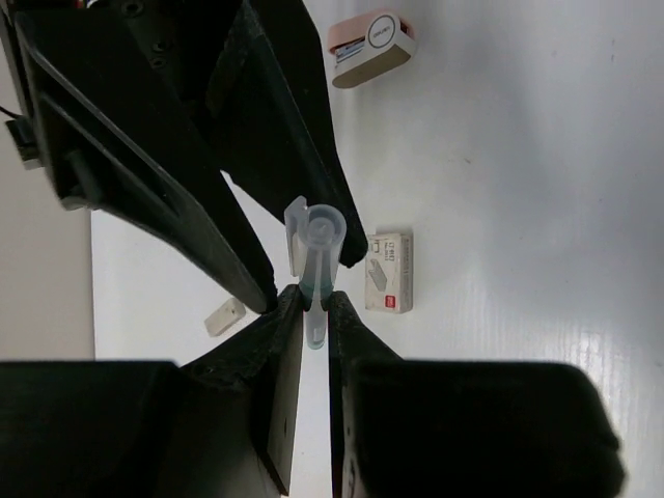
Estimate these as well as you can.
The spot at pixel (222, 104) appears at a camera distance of 14cm.
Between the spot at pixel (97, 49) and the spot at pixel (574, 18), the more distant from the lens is the spot at pixel (574, 18).
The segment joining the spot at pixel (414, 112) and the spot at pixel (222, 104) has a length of 18cm.
